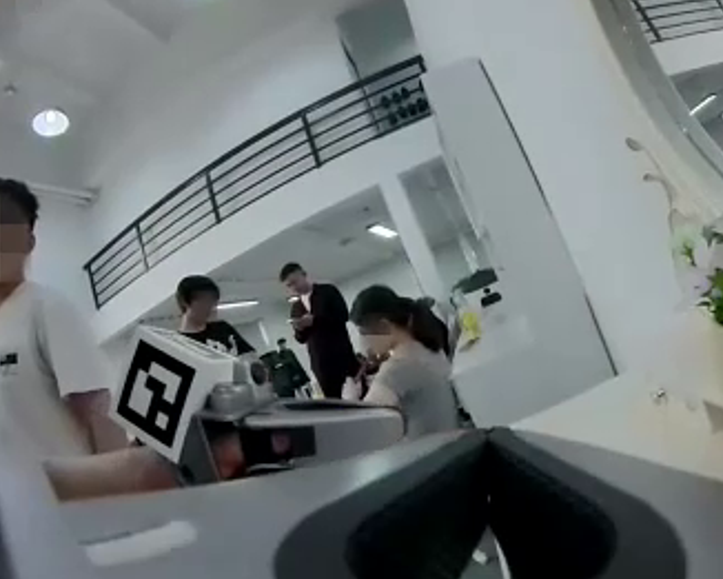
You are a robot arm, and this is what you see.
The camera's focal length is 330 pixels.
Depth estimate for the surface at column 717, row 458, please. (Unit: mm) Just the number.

217

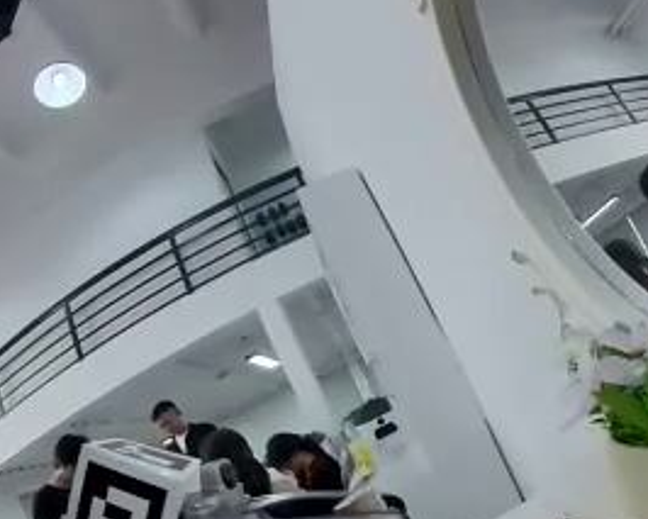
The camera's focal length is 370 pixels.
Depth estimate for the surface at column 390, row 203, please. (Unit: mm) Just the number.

1239

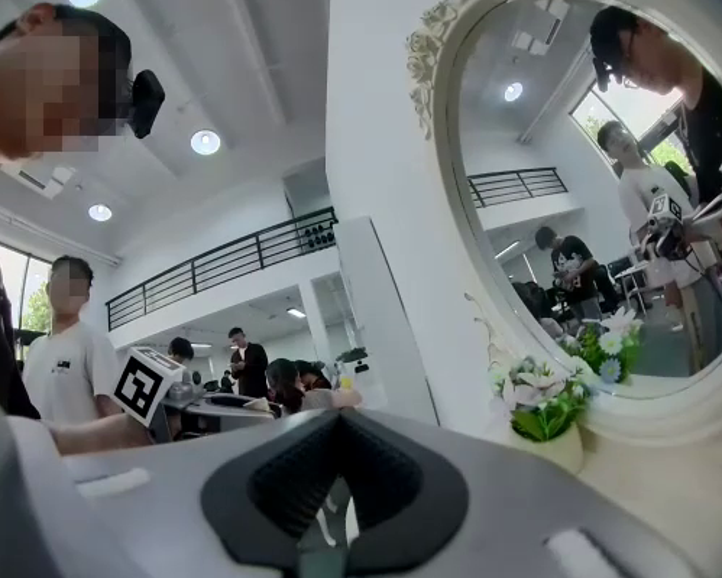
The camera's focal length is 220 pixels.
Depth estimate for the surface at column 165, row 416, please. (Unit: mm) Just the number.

149

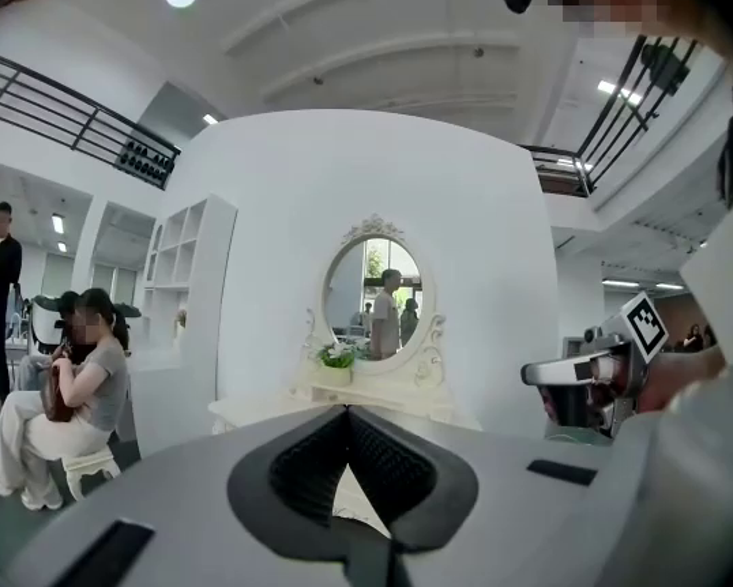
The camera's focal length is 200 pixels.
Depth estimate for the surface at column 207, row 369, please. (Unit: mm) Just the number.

1142

